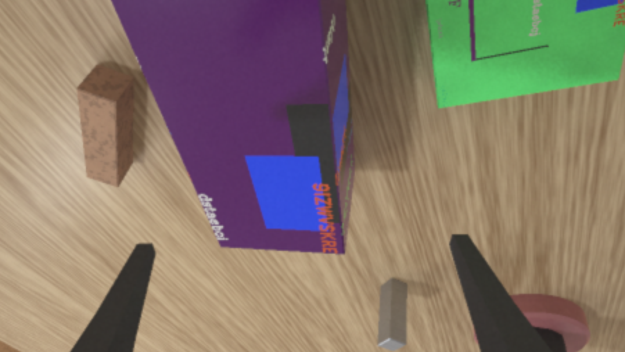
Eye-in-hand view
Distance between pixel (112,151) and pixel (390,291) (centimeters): 24.1
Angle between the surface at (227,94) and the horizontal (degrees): 0
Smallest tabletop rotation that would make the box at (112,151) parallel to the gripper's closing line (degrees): 71
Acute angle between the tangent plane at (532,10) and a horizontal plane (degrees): 0
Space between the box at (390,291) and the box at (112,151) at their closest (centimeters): 22.9
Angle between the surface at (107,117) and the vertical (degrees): 89
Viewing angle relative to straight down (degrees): 46
